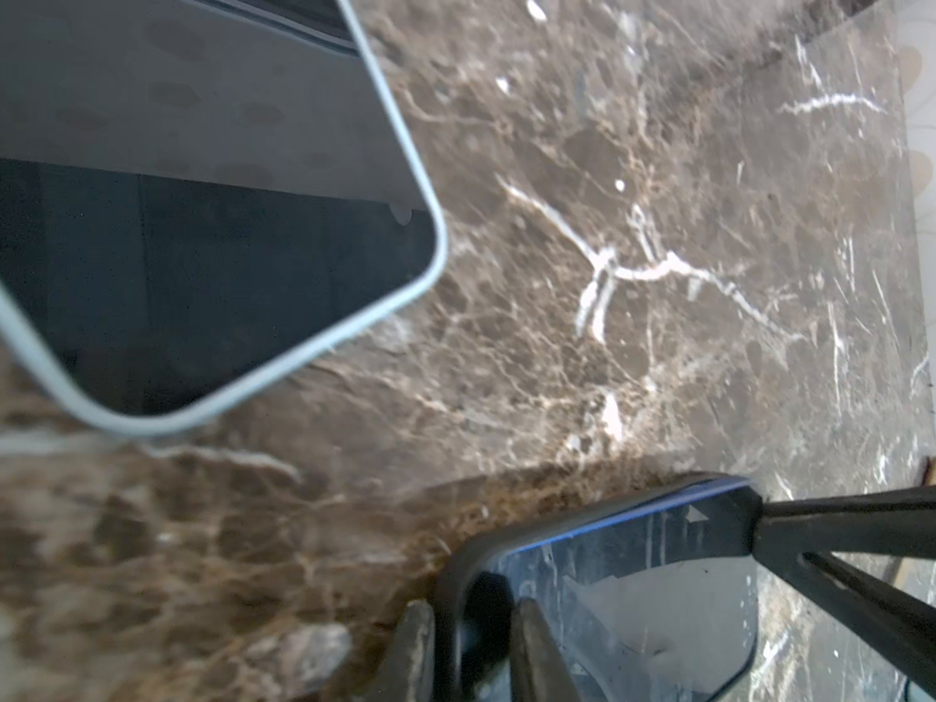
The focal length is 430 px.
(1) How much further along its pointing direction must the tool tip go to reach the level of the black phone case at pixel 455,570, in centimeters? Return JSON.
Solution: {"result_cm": 0.9}
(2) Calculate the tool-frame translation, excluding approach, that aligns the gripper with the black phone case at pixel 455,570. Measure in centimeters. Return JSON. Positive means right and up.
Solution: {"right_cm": -0.3, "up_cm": 0.7}
